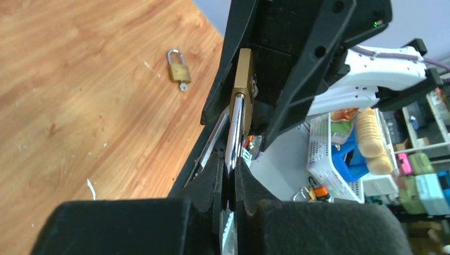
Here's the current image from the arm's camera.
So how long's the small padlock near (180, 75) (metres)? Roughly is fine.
roughly 0.10 m
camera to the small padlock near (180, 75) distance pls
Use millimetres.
roughly 506 mm
